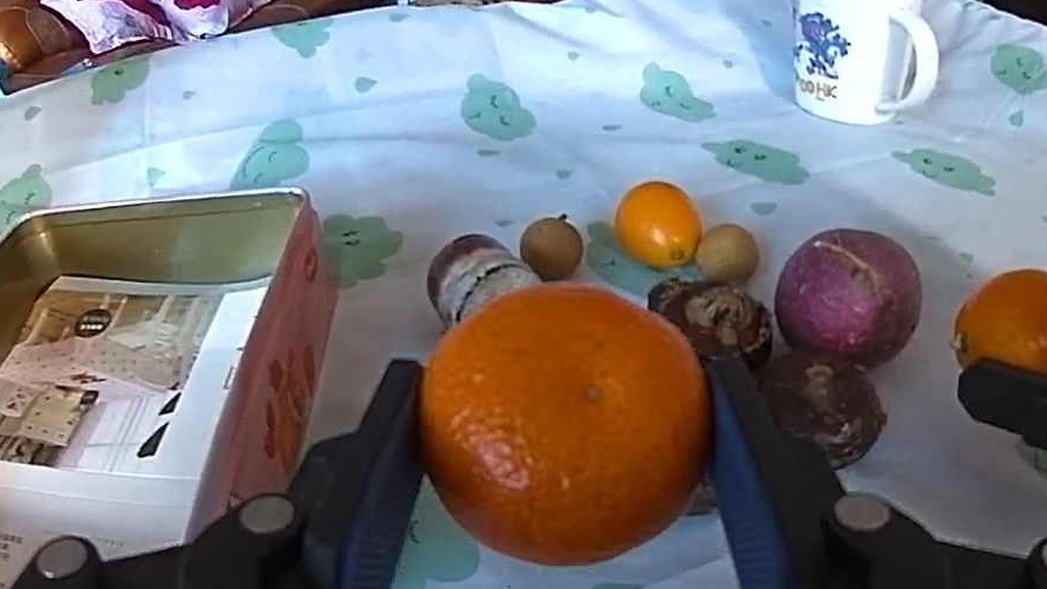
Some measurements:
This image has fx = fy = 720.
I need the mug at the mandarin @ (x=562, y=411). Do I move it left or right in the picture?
left
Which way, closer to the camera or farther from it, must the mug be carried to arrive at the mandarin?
closer
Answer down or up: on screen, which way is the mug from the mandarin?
up
